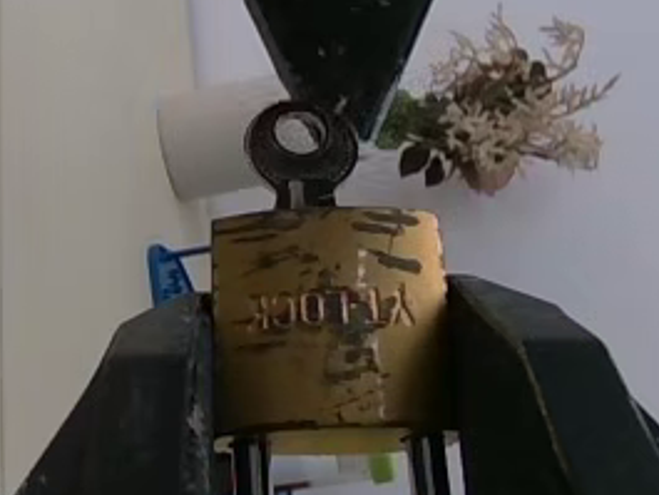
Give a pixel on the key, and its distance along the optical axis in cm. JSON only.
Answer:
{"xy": [302, 152], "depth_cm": 11.1}

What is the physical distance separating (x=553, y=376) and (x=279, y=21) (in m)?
0.07

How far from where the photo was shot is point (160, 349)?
0.276 ft

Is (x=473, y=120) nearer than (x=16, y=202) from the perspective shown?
No

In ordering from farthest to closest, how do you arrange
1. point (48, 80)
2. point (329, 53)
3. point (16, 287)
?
1. point (48, 80)
2. point (16, 287)
3. point (329, 53)

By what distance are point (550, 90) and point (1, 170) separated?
1.458 feet

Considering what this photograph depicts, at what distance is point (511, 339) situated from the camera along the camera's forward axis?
84 millimetres

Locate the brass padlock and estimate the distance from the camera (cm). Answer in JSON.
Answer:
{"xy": [327, 319], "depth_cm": 9.5}

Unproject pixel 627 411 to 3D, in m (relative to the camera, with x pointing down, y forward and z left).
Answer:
(0.012, 0.075, -0.022)

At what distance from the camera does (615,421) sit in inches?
2.90

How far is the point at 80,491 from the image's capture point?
67 millimetres

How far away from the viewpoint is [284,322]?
0.314 feet

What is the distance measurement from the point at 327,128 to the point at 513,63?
2.020ft

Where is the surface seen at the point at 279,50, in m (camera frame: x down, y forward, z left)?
(-0.026, 0.128, 0.007)

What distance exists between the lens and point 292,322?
9.6cm

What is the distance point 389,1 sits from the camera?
0.427ft

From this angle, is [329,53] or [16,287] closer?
[329,53]

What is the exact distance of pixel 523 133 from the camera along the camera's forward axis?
0.68 m
